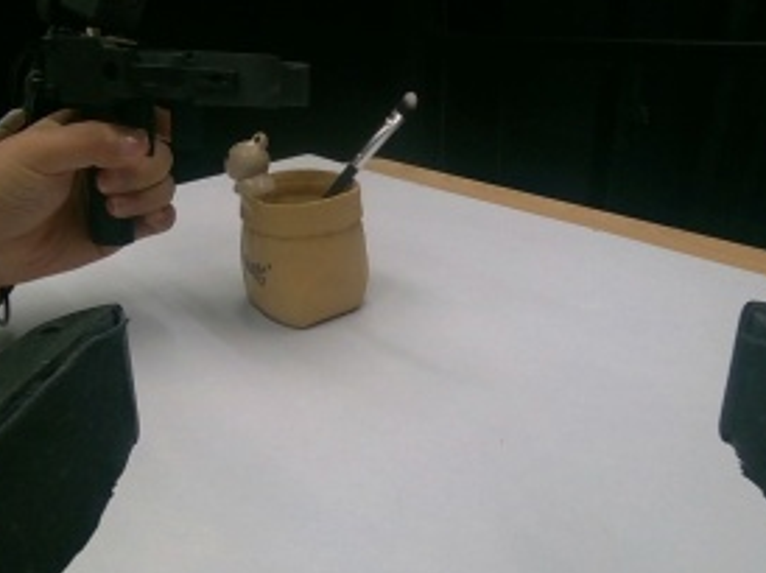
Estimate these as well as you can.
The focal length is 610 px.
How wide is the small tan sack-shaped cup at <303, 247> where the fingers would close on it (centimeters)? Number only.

7.4

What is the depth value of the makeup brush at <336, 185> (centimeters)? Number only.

36.5

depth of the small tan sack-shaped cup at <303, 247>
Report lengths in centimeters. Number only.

33.9

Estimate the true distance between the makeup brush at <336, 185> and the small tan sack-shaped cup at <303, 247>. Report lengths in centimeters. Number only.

4.9

